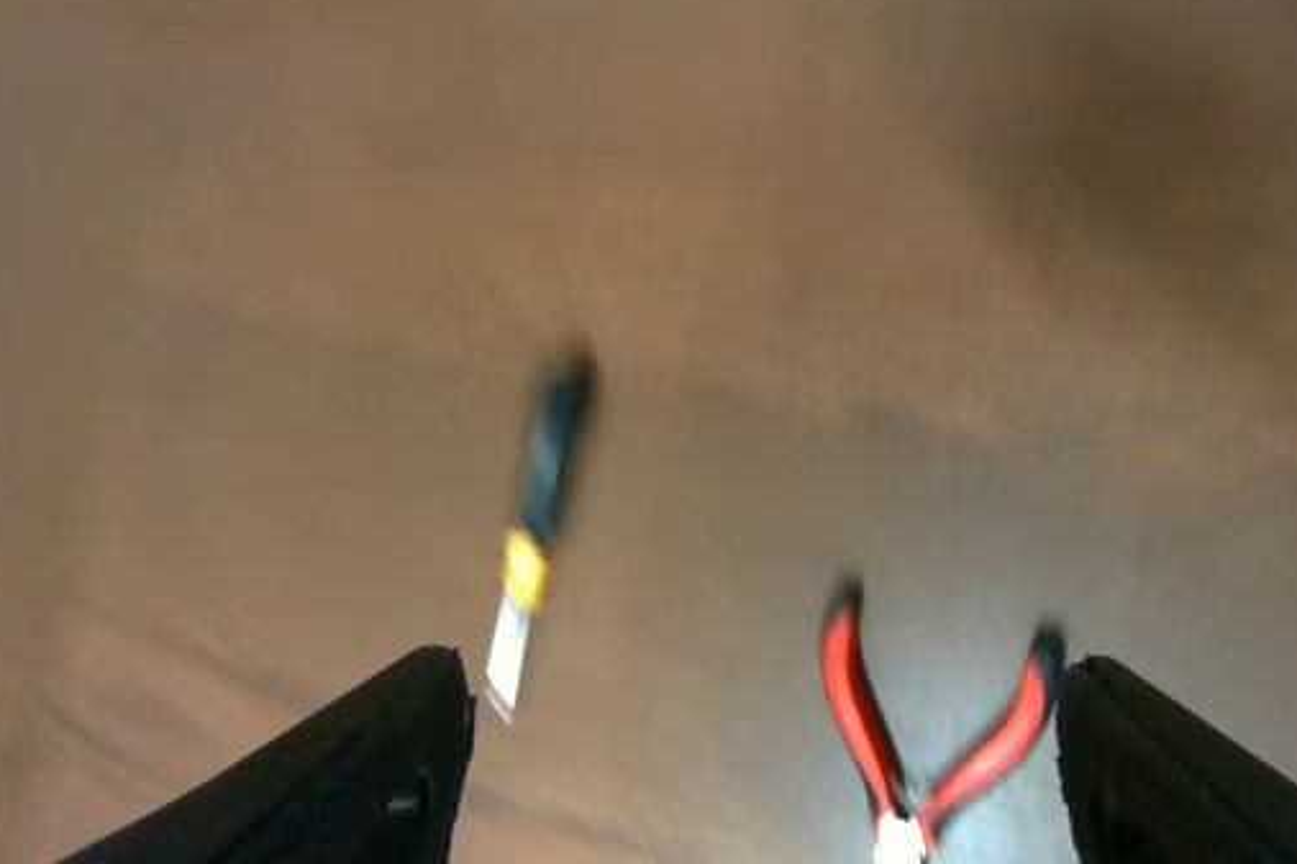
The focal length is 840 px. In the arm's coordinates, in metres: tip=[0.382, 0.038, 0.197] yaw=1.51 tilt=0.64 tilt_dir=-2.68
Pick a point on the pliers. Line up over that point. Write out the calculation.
Pliers: pixel (911, 816)
Spot straight below the gripper: (973, 553)
Gap right in the picture ≈ -0.022 m
Gap up in the picture ≈ -0.093 m
Picture right, in the arm's axes = (cos(yaw), sin(yaw)) = (cos(1.51), sin(1.51)) = (0.061, 0.998)
Picture up, in the arm's axes = (-sin(yaw), cos(yaw)) = (-0.998, 0.061)
Move = gap right × picture right + gap up × picture up = -0.022 × (0.061, 0.998) + (-0.093) × (-0.998, 0.061) = (0.091, -0.028) m
Target = tip + move = (0.382, 0.038) + (0.091, -0.028) = (0.473, 0.010) m
Length of the move = √(0.091² + (-0.028)²) = 0.095 m
Already lined up (within 0.02 m)? 0.095 ≥ 0.02, so no
